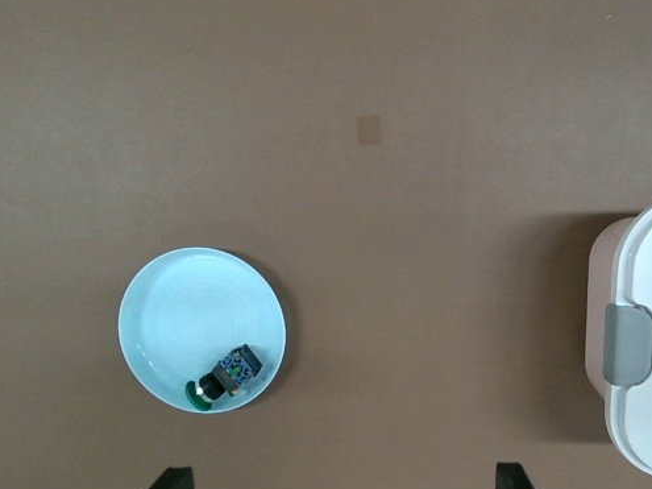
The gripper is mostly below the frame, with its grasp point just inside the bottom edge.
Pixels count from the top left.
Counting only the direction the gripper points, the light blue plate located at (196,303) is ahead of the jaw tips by 40.2 centimetres.
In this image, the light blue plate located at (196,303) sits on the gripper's left.
